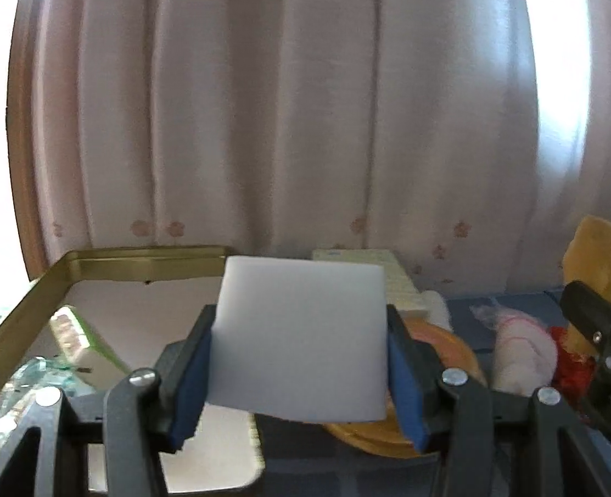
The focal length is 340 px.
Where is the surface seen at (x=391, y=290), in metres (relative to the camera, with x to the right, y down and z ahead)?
(0.072, 0.036, 0.276)

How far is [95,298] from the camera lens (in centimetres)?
30.4

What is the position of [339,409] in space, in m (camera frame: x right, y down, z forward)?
(0.010, 0.047, 0.089)

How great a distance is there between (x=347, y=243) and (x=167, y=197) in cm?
19.5

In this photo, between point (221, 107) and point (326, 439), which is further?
point (221, 107)

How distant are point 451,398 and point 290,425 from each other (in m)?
0.16

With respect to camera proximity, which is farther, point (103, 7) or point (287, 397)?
point (103, 7)

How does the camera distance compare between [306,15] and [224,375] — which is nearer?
[224,375]

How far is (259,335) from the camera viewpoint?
9.7 cm

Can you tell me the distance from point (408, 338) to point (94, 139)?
0.32 metres

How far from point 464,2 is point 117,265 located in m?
0.47

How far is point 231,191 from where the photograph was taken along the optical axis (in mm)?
325

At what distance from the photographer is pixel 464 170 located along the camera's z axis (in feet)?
1.03

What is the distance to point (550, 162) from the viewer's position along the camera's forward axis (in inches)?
12.25

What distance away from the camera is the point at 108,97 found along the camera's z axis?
25.6cm

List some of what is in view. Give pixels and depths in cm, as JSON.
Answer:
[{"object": "white rectangular foam sponge block", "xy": [300, 338], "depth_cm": 9.7}]

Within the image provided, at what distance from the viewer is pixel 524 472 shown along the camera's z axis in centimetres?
5.0

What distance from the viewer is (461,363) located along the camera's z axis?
189 millimetres
